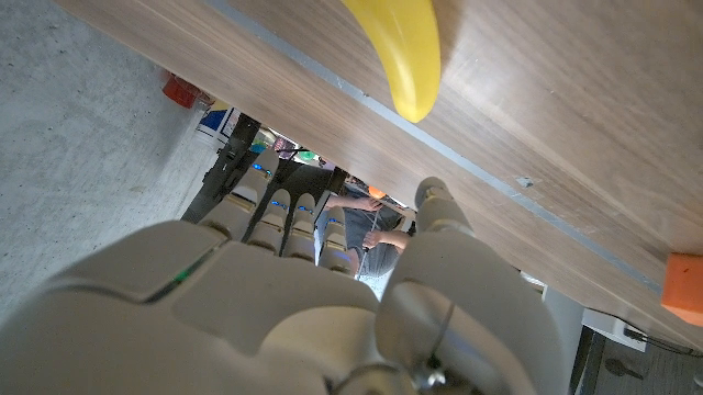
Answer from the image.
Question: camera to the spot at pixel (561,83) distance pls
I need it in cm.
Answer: 14.8 centimetres.

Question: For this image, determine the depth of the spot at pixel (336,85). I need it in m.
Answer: 0.247 metres.

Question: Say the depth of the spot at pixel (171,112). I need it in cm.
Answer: 82.2 centimetres.

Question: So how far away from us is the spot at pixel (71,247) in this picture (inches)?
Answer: 25.9 inches.

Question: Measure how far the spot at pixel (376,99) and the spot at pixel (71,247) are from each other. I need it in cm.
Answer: 90.3 centimetres.

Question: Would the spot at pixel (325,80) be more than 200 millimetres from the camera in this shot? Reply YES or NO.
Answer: YES.

